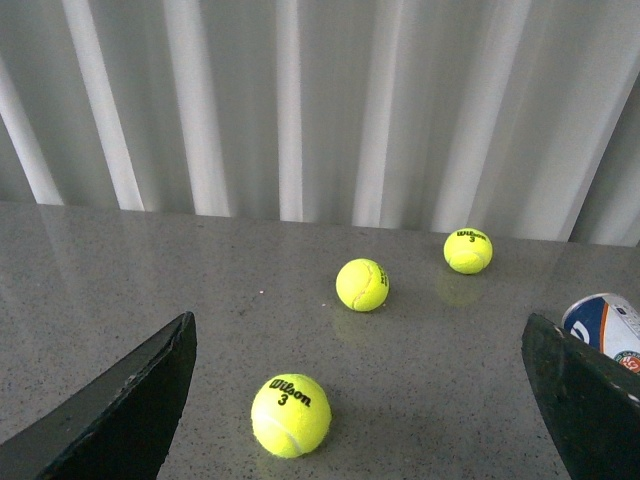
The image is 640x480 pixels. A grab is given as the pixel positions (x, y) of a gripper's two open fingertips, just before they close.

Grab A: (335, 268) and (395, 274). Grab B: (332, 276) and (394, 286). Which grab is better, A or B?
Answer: B

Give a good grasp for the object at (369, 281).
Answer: [[332, 289], [393, 288]]

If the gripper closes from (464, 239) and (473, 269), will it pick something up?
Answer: Yes

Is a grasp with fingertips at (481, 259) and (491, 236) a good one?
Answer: No

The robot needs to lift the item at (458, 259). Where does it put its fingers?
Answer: [[438, 247], [498, 257]]

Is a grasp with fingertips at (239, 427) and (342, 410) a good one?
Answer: Yes

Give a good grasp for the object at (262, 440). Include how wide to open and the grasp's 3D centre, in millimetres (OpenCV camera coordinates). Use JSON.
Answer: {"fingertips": [[239, 417], [342, 418]], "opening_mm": 88, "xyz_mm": [-24, 148, 342]}

